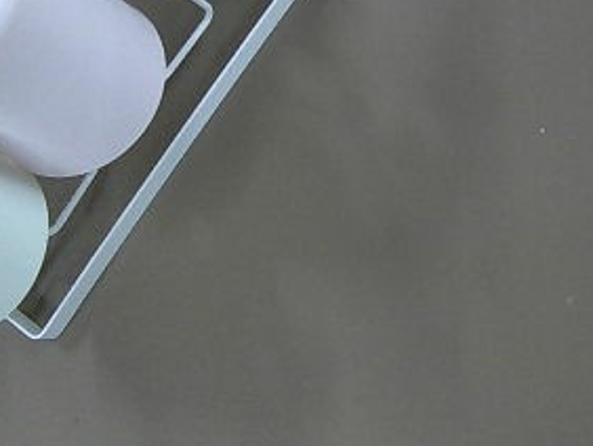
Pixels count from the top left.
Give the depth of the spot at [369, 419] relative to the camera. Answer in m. I'd say 0.421 metres.
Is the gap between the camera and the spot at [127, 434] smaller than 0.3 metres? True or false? false
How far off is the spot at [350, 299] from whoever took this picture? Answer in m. Close to 0.430 metres.
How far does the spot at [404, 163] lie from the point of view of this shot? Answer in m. The depth is 0.429 metres.
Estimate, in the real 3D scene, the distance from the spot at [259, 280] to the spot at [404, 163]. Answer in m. Somewhere around 0.084 metres.
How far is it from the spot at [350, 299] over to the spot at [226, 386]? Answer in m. About 0.068 metres apart.
